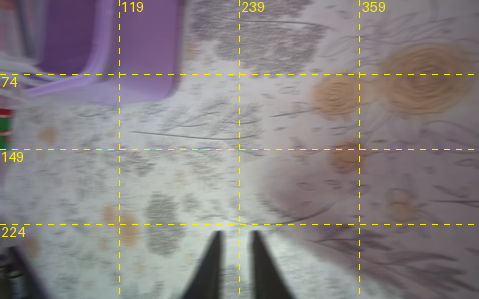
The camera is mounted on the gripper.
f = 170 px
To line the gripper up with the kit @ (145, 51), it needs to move 3.0 inches to the left.
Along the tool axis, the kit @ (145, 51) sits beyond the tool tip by 3.9 inches.
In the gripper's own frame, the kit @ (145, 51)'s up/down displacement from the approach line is 3.6 inches up.
